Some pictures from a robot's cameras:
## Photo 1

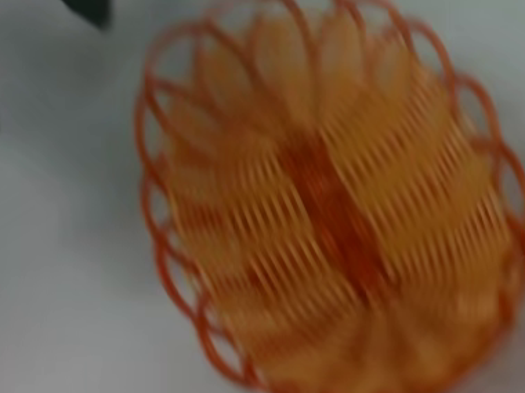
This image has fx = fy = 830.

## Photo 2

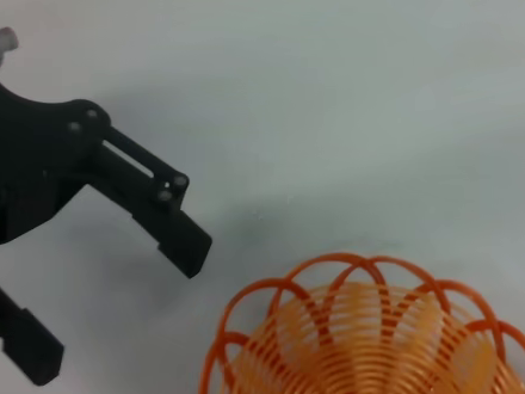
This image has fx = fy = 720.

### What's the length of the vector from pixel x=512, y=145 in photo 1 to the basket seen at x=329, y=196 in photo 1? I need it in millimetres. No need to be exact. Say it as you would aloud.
seventy-five millimetres

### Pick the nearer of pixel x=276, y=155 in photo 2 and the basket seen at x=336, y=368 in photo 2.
the basket seen at x=336, y=368 in photo 2

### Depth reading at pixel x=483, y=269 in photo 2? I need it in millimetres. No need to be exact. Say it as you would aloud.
three hundred twenty-one millimetres

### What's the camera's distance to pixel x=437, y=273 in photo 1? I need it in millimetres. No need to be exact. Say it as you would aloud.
two hundred ninety-six millimetres

